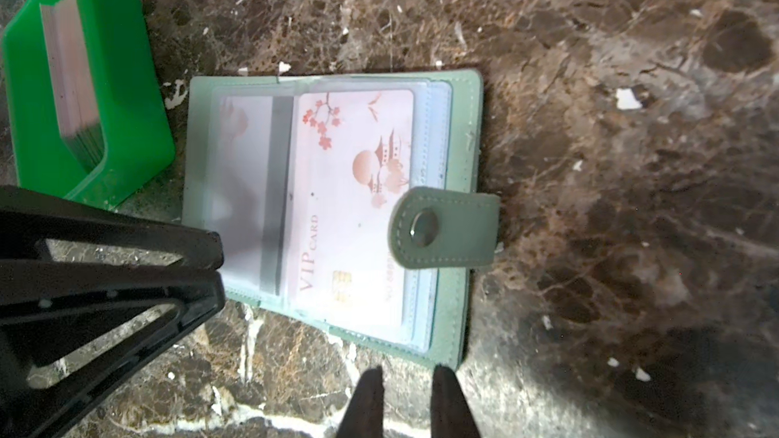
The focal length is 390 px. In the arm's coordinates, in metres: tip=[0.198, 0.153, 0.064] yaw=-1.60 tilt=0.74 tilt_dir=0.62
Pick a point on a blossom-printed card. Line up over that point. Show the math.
Blossom-printed card: at (352, 128)
Going straight down, the gripper lands at: (467, 332)
Error right in the image ≈ -0.047 m
Error up in the image ≈ 0.074 m
Image right, in the arm's axes = (cos(yaw), sin(yaw)) = (cos(-1.60), sin(-1.60)) = (-0.029, -1.000)
Image up, in the arm's axes = (-sin(yaw), cos(yaw)) = (1.000, -0.029)
Move = error right × image right + error up × image up = -0.047 × (-0.029, -1.000) + 0.074 × (1.000, -0.029) = (0.075, 0.045) m
Goal = tip + move = (0.198, 0.153) + (0.075, 0.045) = (0.273, 0.198) m
Distance to move = √(0.075² + 0.045²) = 0.087 m
Lined up before moving (within 0.02 m)? 0.087 ≥ 0.02, so no
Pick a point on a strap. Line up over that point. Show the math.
Strap: at (443, 225)
Going straight down, the gripper lands at: (467, 332)
Error right in the image ≈ 0.005 m (as if seen from straight overhead; perspective puts the point's pixel left of the landing spot)
Error up in the image ≈ 0.037 m
Image right, in the arm's axes = (cos(yaw), sin(yaw)) = (cos(-1.60), sin(-1.60)) = (-0.029, -1.000)
Image up, in the arm's axes = (-sin(yaw), cos(yaw)) = (1.000, -0.029)
Move = error right × image right + error up × image up = 0.005 × (-0.029, -1.000) + 0.037 × (1.000, -0.029) = (0.037, -0.006) m
Goal = tip + move = (0.198, 0.153) + (0.037, -0.006) = (0.235, 0.147) m
Distance to move = √(0.037² + (-0.006)²) = 0.037 m
Lined up before moving (within 0.02 m)? 0.037 ≥ 0.02, so no
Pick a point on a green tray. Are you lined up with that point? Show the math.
Green tray: at (118, 53)
Going straight down, the gripper lands at: (467, 332)
Error right in the image ≈ -0.190 m
Error up in the image ≈ 0.124 m
Image right, in the arm's axes = (cos(yaw), sin(yaw)) = (cos(-1.60), sin(-1.60)) = (-0.029, -1.000)
Image up, in the arm's axes = (-sin(yaw), cos(yaw)) = (1.000, -0.029)
Move = error right × image right + error up × image up = -0.190 × (-0.029, -1.000) + 0.124 × (1.000, -0.029) = (0.130, 0.186) m
Goal = tip + move = (0.198, 0.153) + (0.130, 0.186) = (0.328, 0.339) m
Distance to move = √(0.130² + 0.186²) = 0.227 m
Lined up (within 0.02 m)? 0.227 ≥ 0.02, so no
